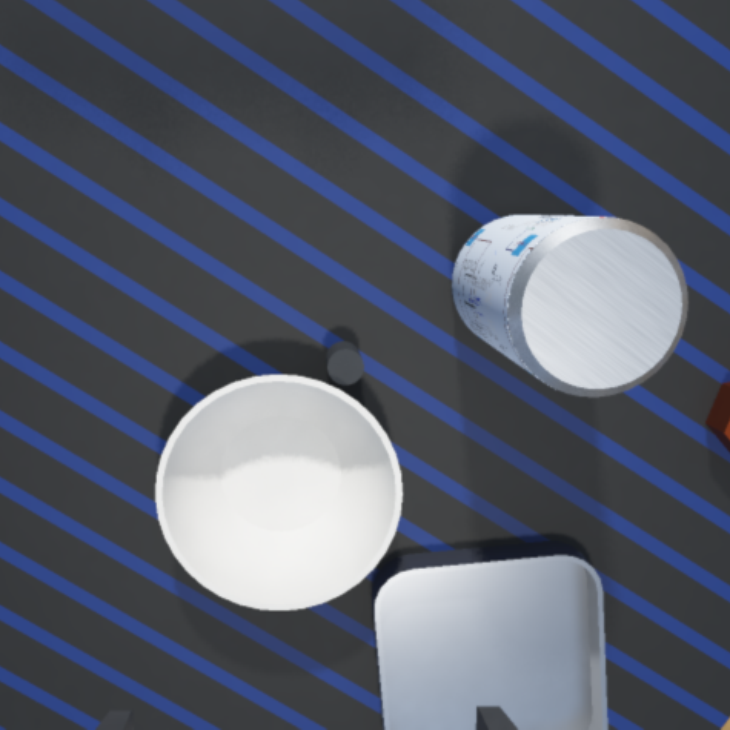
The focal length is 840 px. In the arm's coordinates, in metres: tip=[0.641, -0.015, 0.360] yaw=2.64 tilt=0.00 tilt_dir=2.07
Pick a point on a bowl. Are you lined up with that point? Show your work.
Bowl: pixel (278, 492)
Spot straight below the gripper: (301, 387)
Gap right in the image: about -0.012 m
Gap up in the image: about -0.060 m
Image right, in the arm's axes = (cos(yaw), sin(yaw)) = (cos(2.64), sin(2.64)) = (-0.877, 0.481)
Image up, in the arm's axes = (-sin(yaw), cos(yaw)) = (-0.481, -0.877)
Move = gap right * image right + gap up * image up = -0.012 * (-0.877, 0.481) + (-0.060) * (-0.481, -0.877) = (0.039, 0.047) m
Target = tip + move = (0.641, -0.015) + (0.039, 0.047) = (0.680, 0.032) m
Distance to move = sqrt(0.039^2 + 0.047^2) = 0.061 m
Lined up (within 0.02 m)? 0.061 >= 0.02, so no
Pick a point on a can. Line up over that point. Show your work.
Can: pixel (574, 298)
Spot straight below the gripper: (301, 387)
Gap right in the image: about 0.098 m
Gap up in the image: about 0.052 m
Image right, in the arm's axes = (cos(yaw), sin(yaw)) = (cos(2.64), sin(2.64)) = (-0.877, 0.481)
Image up, in the arm's axes = (-sin(yaw), cos(yaw)) = (-0.481, -0.877)
Move = gap right * image right + gap up * image up = 0.098 * (-0.877, 0.481) + 0.052 * (-0.481, -0.877) = (-0.111, 0.002) m
Target = tip + move = (0.641, -0.015) + (-0.111, 0.002) = (0.530, -0.013) m
Distance to move = sqrt((-0.111)^2 + 0.002^2) = 0.111 m
Lined up already (within 0.02 m)? 0.111 >= 0.02, so no
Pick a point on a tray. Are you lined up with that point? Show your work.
Tray: pixel (491, 638)
Spot straight below the gripper: (301, 387)
Gap right in the image: about 0.102 m
Gap up in the image: about -0.144 m
Image right, in the arm's axes = (cos(yaw), sin(yaw)) = (cos(2.64), sin(2.64)) = (-0.877, 0.481)
Image up, in the arm's axes = (-sin(yaw), cos(yaw)) = (-0.481, -0.877)
Move = gap right * image right + gap up * image up = 0.102 * (-0.877, 0.481) + (-0.144) * (-0.481, -0.877) = (-0.020, 0.175) m
Target = tip + move = (0.641, -0.015) + (-0.020, 0.175) = (0.621, 0.160) m
Distance to move = sqrt((-0.020)^2 + 0.175^2) = 0.176 m
Lined up (within 0.02 m)? 0.176 >= 0.02, so no
